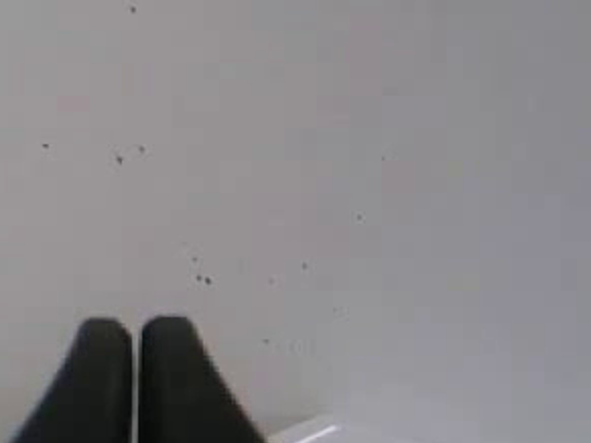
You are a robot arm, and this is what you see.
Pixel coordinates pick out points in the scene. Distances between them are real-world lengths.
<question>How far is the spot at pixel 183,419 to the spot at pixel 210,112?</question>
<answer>Somewhere around 78.6 centimetres.</answer>
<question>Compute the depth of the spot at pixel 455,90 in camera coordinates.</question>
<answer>Depth: 77.5 centimetres.</answer>
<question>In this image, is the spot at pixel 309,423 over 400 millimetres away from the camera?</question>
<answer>yep</answer>
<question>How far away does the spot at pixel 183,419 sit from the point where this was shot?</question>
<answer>Roughly 9.3 centimetres.</answer>
